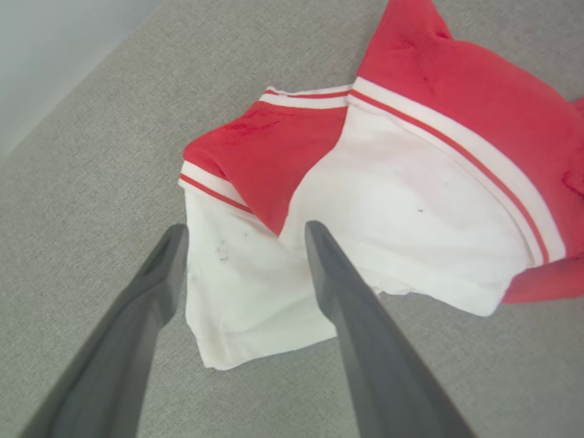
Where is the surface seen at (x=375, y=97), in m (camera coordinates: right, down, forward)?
(0.055, -0.081, 0.200)

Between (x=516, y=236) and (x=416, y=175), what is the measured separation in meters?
0.067

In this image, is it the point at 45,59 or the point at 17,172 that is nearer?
the point at 17,172

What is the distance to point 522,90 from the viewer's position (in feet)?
0.587

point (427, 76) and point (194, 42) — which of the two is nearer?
point (427, 76)

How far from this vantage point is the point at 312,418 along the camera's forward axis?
0.675 ft

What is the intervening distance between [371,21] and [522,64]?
11.1 centimetres

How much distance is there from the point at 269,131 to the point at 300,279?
4.10 inches

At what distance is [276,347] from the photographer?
206 mm

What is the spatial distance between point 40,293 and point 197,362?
0.143 metres

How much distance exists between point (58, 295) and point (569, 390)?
0.383m

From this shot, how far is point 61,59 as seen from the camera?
35.5cm

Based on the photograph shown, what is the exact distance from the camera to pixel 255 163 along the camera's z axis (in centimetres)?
19.5

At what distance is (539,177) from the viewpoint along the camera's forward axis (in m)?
0.180

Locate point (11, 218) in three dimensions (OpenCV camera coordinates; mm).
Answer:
(-244, 0, 230)

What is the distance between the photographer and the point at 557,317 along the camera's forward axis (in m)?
0.213

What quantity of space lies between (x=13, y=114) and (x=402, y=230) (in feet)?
1.687

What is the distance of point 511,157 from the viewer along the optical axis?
7.16 inches

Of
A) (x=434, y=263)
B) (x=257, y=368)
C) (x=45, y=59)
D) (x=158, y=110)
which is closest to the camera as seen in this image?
(x=434, y=263)

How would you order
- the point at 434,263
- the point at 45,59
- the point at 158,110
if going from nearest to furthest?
1. the point at 434,263
2. the point at 158,110
3. the point at 45,59

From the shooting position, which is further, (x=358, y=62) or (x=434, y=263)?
(x=358, y=62)

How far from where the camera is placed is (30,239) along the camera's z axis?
0.225 m

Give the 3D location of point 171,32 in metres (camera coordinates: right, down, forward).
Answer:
(-0.103, -0.161, 0.240)
